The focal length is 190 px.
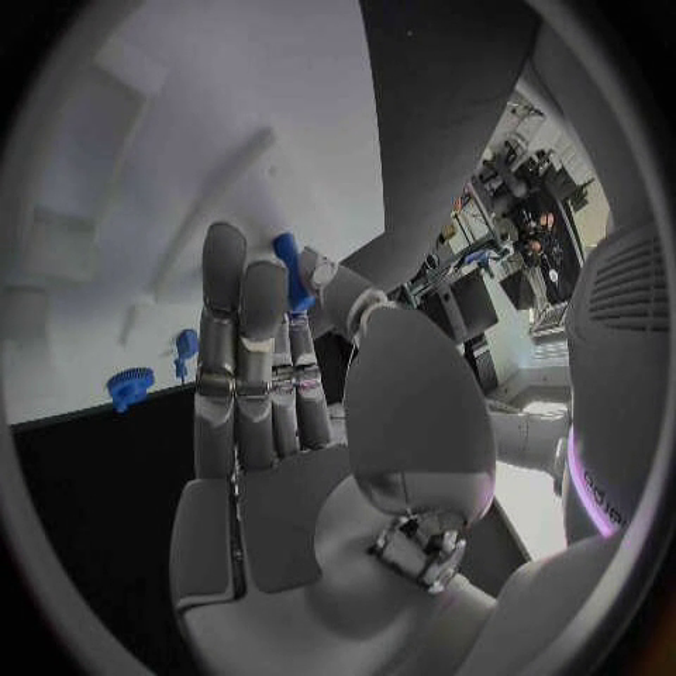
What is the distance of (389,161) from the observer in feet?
0.363

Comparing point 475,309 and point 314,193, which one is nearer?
point 314,193

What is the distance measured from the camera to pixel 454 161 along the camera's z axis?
129 mm

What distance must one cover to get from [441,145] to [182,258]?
0.646 feet

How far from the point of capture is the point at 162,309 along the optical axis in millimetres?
108

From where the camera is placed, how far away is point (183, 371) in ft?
0.559

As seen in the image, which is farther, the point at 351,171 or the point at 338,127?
the point at 351,171

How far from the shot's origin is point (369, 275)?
32.7cm

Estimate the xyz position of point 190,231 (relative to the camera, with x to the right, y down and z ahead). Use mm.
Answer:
(-73, -44, 76)

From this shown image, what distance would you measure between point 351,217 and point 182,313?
156mm

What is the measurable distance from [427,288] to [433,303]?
0.296 ft

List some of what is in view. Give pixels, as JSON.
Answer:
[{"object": "blue peg", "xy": [292, 269]}]

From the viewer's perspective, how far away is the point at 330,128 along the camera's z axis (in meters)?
0.071

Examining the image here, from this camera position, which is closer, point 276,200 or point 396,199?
point 276,200

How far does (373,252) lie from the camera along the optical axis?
0.822ft

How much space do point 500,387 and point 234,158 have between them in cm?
411.7

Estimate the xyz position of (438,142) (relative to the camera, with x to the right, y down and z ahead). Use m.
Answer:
(0.084, -0.123, 0.105)

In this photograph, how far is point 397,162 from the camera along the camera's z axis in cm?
11.4
